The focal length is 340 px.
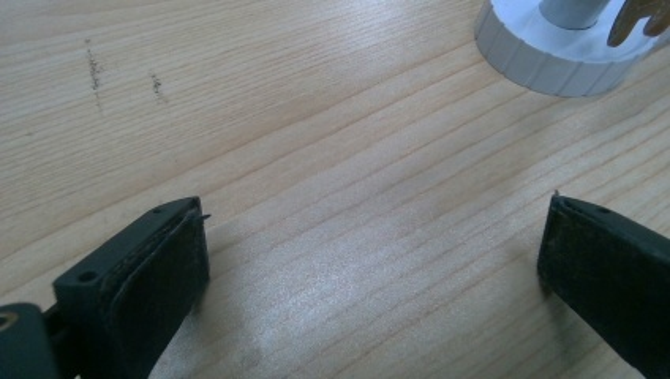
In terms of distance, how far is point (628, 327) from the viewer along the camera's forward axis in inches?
2.52

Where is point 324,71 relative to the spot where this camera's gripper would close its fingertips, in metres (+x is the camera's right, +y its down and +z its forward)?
(-0.014, -0.051, 0.014)

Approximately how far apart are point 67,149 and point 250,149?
6.2 centimetres

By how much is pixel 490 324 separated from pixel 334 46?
109 millimetres

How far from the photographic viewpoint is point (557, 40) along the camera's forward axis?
0.115 meters

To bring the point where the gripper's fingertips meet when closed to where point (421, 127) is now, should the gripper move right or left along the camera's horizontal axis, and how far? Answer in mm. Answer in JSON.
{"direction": "right", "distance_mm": 19}

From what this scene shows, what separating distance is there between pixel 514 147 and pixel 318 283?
77mm

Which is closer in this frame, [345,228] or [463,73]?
[345,228]

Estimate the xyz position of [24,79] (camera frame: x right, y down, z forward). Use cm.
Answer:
(-11.6, -4.1, 12.8)

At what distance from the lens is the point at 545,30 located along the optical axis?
0.117 m

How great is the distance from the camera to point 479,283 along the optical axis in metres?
0.093

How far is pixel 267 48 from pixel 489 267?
111 millimetres

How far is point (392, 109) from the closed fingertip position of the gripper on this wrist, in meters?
0.037

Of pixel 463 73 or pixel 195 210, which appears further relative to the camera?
pixel 463 73

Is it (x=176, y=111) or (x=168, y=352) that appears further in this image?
(x=176, y=111)

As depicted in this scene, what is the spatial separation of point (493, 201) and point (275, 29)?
10.6 cm

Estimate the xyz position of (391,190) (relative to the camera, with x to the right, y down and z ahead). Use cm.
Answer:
(1.7, 0.0, 10.6)

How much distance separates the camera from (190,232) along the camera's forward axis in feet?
0.250

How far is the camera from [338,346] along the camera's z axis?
0.086 meters

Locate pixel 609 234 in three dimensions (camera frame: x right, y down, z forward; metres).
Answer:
(0.053, 0.009, 0.066)

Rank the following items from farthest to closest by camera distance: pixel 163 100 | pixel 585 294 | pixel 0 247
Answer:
pixel 163 100 > pixel 0 247 > pixel 585 294

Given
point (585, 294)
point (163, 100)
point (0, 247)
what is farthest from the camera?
point (163, 100)

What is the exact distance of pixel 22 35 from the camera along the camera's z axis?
0.138 meters

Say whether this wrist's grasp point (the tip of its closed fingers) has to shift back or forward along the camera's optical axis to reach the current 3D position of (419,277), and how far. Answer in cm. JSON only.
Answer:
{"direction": "back", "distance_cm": 2.0}

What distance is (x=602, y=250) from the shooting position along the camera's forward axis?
0.067 m

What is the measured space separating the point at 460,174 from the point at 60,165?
0.129 metres

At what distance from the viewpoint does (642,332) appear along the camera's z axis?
2.42 inches
